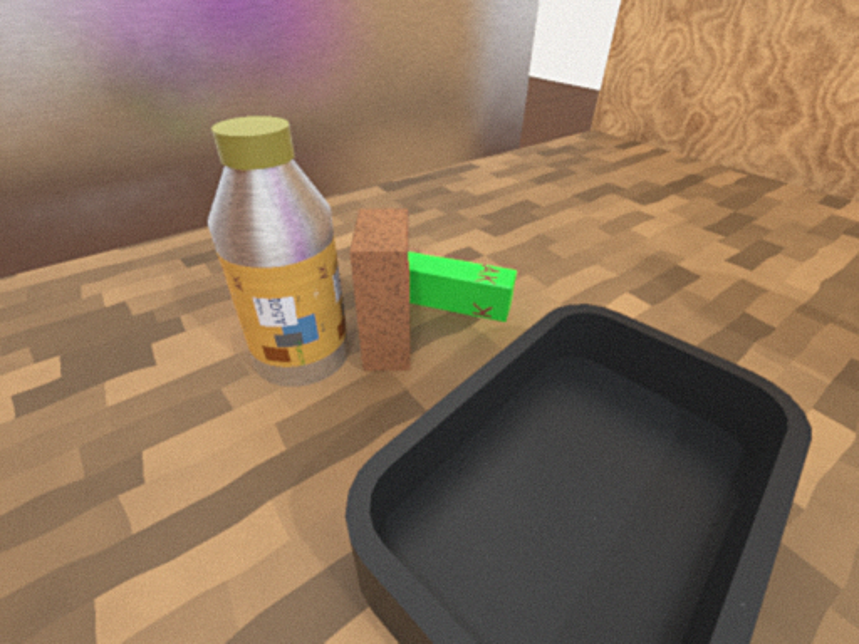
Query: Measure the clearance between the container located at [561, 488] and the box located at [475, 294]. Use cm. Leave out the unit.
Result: 3.9
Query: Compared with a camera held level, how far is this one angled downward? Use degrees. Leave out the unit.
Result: 38
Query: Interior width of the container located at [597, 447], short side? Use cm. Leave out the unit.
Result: 9.9
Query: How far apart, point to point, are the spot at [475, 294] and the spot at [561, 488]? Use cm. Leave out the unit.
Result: 13.0
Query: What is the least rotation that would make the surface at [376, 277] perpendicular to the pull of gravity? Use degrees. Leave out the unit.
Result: 90
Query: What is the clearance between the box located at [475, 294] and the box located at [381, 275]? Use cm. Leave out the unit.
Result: 1.7
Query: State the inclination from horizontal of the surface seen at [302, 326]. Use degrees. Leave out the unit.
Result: 90
